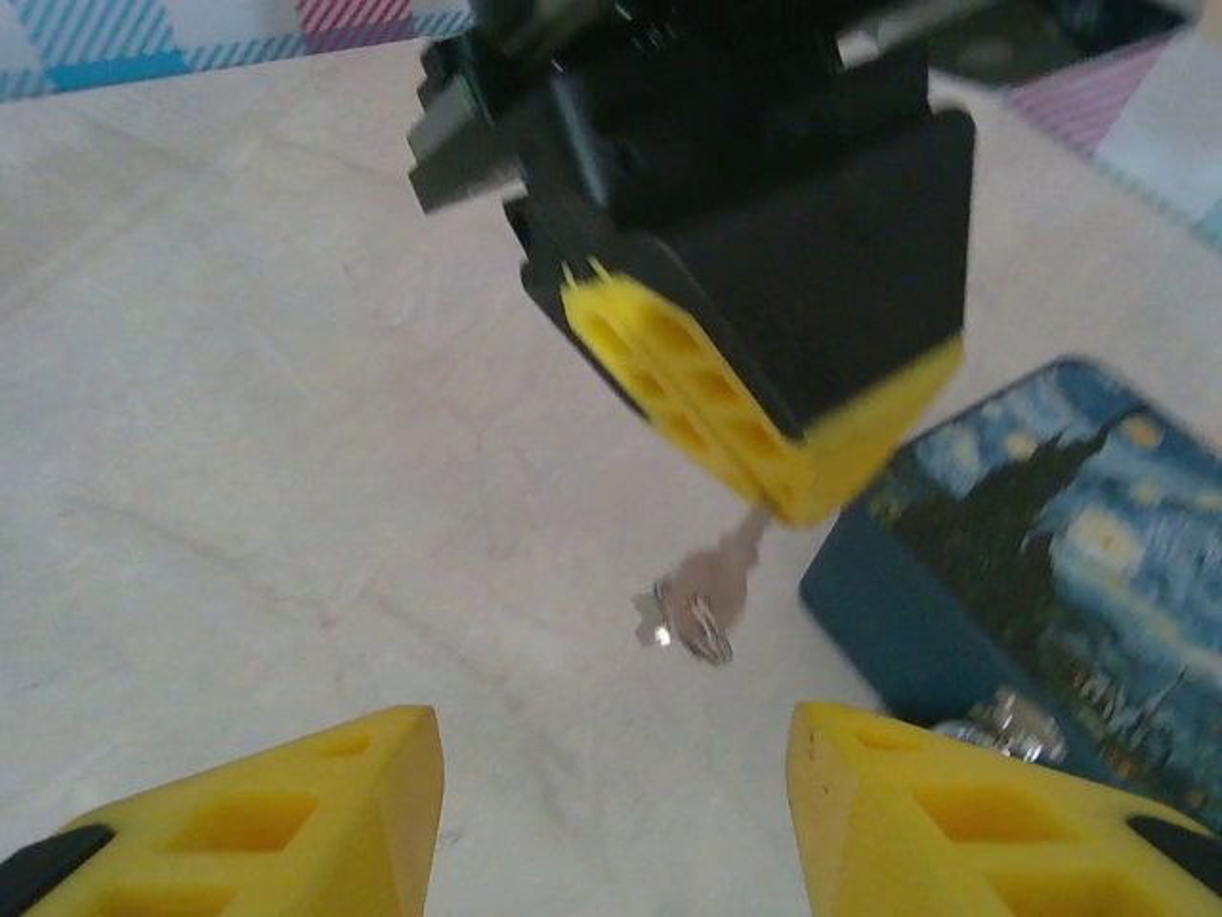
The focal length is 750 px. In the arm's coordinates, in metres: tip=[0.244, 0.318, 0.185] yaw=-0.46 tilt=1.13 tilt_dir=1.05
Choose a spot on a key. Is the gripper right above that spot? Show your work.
Key: at (720, 570)
Where the gripper would land: below the picture
Error right in the picture ≈ 0.022 m
Error up in the picture ≈ 0.038 m
Picture right, in the arm's axes = (cos(yaw), sin(yaw)) = (cos(-0.46), sin(-0.46)) = (0.896, -0.444)
Picture up, in the arm's axes = (-sin(yaw), cos(yaw)) = (0.444, 0.896)
Move = error right × picture right + error up × picture up = 0.022 × (0.896, -0.444) + 0.038 × (0.444, 0.896) = (0.037, 0.024) m
Target = tip + move = (0.244, 0.318) + (0.037, 0.024) = (0.281, 0.342) m
Distance to move = √(0.037² + 0.024²) = 0.044 m
Lined up (within 0.02 m)? 0.044 ≥ 0.02, so no
